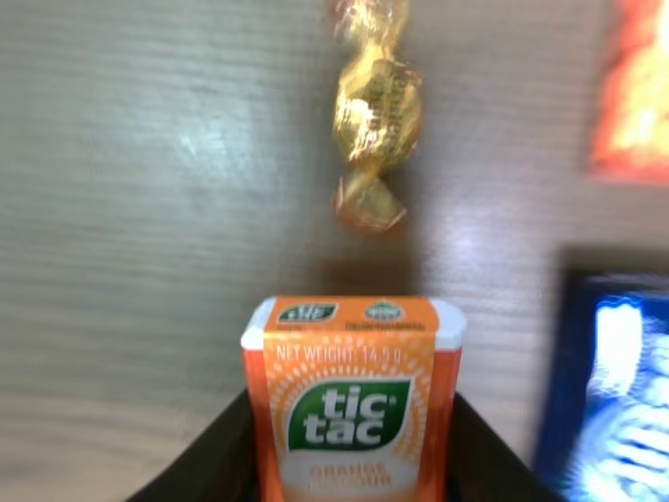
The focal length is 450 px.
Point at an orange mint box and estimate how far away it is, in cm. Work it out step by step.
Position in the image: (353, 379)
Edge pixels: (252, 398), (452, 398)
Span in the image = 452 - 252 = 200 px
Physical span ≈ 3.1 cm
Distance from the camera = focal length * physical span / span in the image = 450 * 3.1 / 200 = 7.0 cm
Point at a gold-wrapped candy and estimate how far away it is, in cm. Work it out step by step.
Position in the image: (374, 119)
Edge pixels: (333, 115), (419, 115)
Span in the image = 419 - 333 = 86 px
Physical span ≈ 1.8 cm
Distance from the camera = focal length * physical span / span in the image = 450 * 1.8 / 86 = 9.4 cm
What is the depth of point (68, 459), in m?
0.13
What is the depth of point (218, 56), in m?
0.10
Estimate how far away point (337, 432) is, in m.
0.07
